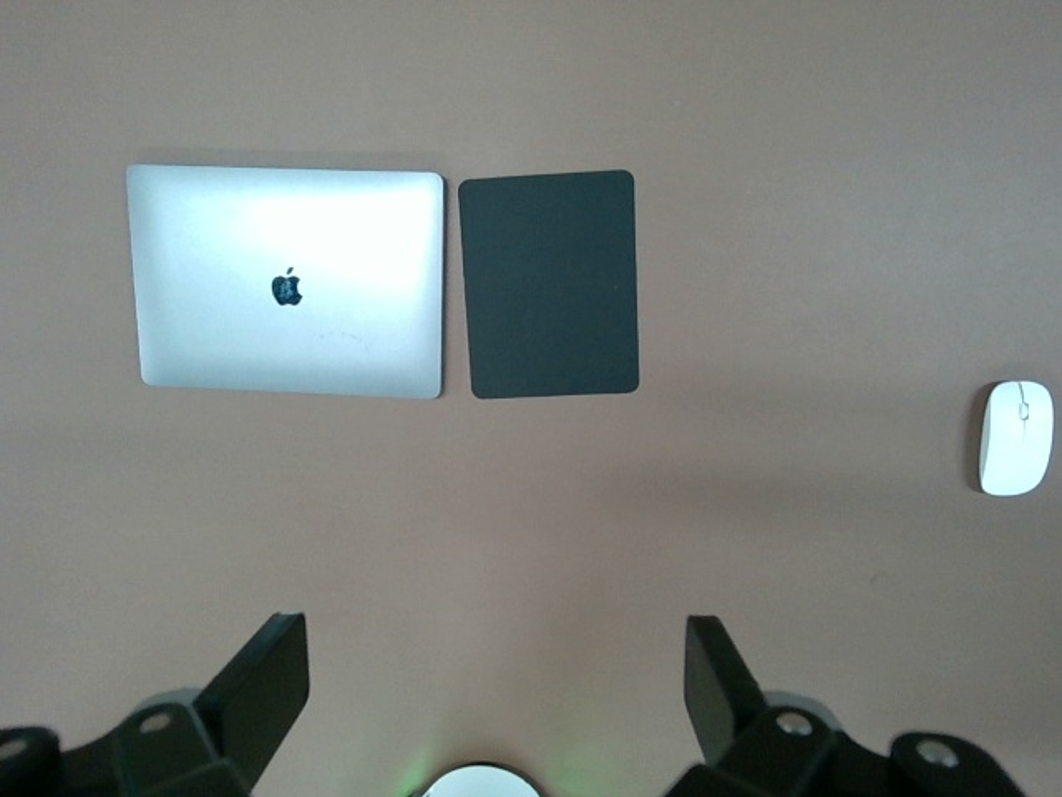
Input: I need the mouse at the silver laptop. Do I move it left or right in the picture?
A: right
B: left
Output: B
Input: Does the mouse need to move down or up in the image so that it reaches the silver laptop?
A: down
B: up
Output: B
Input: Is the silver laptop broader than 0.1 metres?
A: Yes
B: No
Output: A
